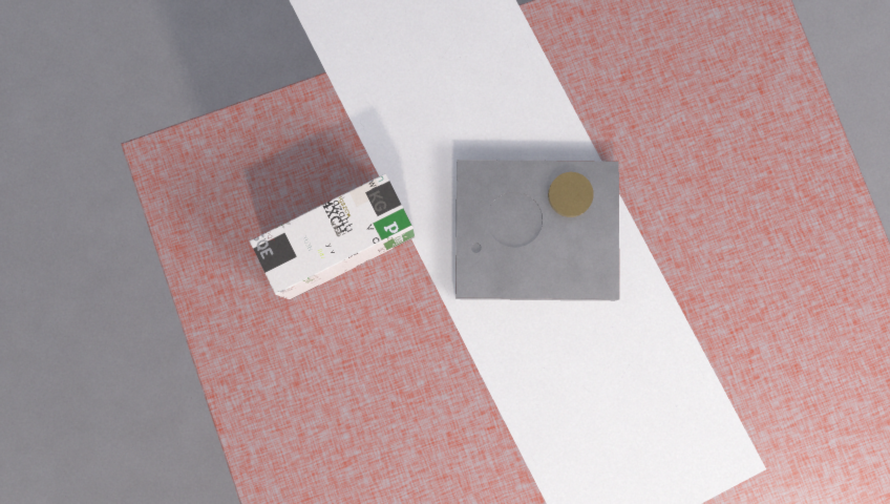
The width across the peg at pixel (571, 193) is 43mm.
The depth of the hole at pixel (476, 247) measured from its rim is 5mm.
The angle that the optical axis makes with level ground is 84 degrees.
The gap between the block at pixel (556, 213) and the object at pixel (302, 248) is 41mm.
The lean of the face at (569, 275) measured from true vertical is 90 degrees.
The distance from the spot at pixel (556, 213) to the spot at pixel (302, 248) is 250mm.
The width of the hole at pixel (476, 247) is 10mm.
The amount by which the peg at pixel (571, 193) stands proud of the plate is 10mm.
